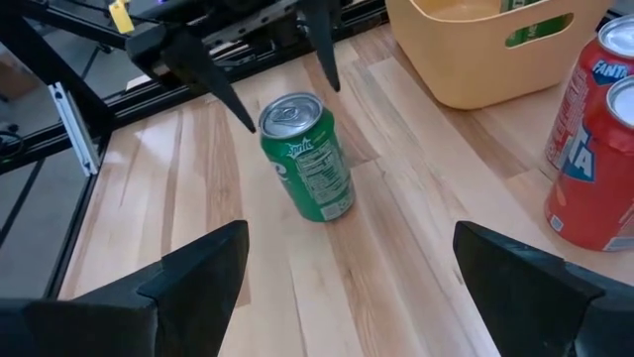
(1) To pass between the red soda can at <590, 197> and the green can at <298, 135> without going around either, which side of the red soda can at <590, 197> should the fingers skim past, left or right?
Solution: Left.
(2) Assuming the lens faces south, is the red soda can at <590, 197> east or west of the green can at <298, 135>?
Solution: West.
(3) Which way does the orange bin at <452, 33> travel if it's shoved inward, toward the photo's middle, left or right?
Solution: Left.
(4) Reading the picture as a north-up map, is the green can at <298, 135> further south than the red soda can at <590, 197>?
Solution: No.
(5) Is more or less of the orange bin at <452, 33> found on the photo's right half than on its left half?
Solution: More.
